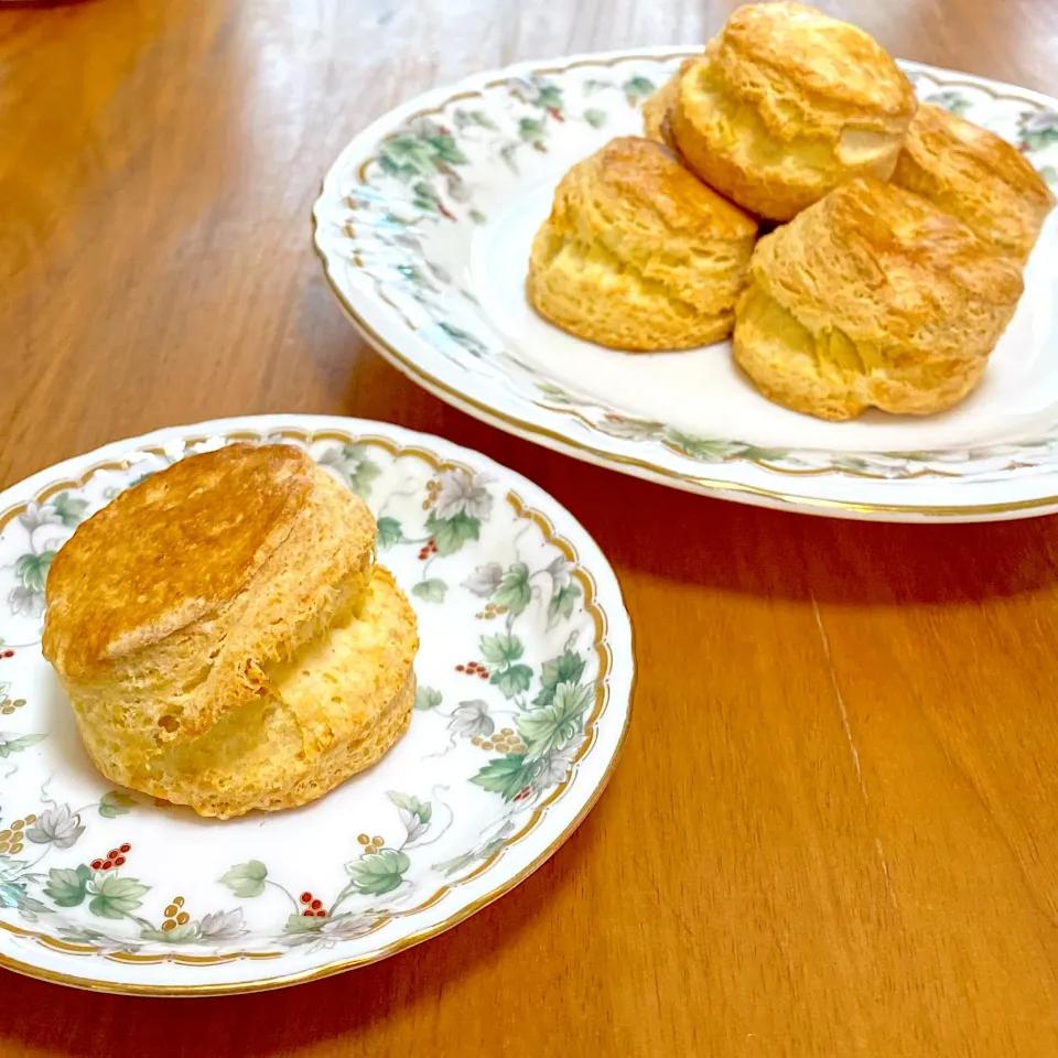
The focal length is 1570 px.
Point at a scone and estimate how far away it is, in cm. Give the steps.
Pixel: (231, 633)
Edges: (96, 514), (377, 758)
Size in the image = sqrt((377 - 96)**2 + (758 - 514)**2) = 372 px
True size ~ 6.5 cm
Depth = focal length * true size / size in the image = 1570 * 6.5 / 372 = 27.4 cm
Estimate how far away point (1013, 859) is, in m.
0.284
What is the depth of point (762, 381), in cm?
37.6
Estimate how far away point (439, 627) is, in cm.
31.7
